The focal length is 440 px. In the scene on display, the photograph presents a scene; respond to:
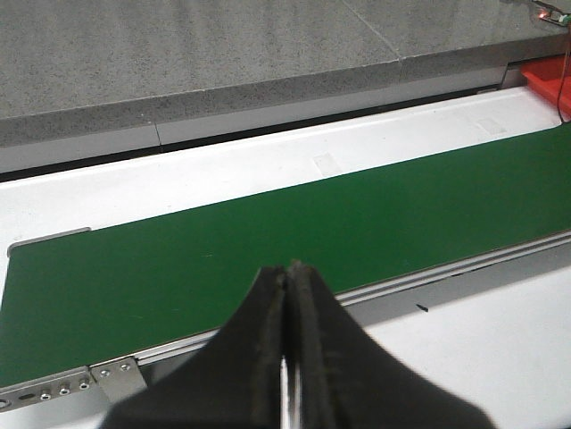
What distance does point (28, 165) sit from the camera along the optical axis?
0.612m

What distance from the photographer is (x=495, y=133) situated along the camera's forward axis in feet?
2.213

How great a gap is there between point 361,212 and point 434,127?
300 millimetres

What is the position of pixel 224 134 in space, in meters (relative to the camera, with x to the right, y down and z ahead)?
(-0.094, -0.092, 0.668)

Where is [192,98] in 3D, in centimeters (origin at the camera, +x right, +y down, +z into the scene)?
(-12.8, -13.1, 60.0)

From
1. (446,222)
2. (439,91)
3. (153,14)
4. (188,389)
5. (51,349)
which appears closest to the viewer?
(188,389)

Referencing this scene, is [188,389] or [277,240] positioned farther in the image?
[277,240]

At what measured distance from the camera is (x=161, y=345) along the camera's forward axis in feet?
1.178

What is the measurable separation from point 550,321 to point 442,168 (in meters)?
0.190

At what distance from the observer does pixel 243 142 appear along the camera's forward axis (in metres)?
0.666

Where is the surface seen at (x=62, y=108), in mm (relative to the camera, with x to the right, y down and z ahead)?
(-286, -110, 563)

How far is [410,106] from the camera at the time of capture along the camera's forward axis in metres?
0.737

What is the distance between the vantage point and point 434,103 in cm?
73.8

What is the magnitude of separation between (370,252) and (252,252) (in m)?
0.114

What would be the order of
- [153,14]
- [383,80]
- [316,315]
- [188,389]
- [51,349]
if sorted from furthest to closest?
[153,14] > [383,80] > [51,349] > [316,315] > [188,389]

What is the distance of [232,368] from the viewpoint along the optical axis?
70 millimetres

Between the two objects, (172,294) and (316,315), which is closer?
(316,315)

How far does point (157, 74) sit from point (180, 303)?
1.204 feet

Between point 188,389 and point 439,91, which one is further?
point 439,91

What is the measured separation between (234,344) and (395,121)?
2.176 feet

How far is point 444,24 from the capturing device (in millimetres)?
738

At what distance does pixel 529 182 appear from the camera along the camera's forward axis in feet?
1.600

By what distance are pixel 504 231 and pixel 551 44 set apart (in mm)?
454
